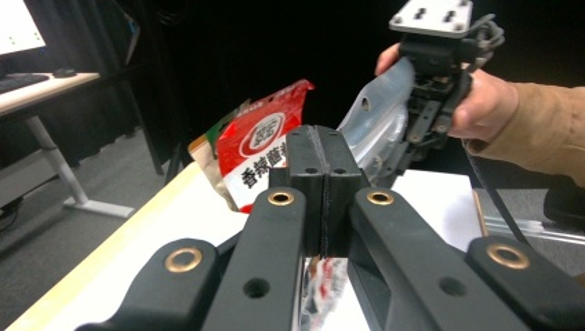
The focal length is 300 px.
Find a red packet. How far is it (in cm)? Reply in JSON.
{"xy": [250, 142], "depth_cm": 40.0}
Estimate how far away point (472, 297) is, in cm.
4.8
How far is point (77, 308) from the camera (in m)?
0.382
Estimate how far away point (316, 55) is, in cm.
99.3
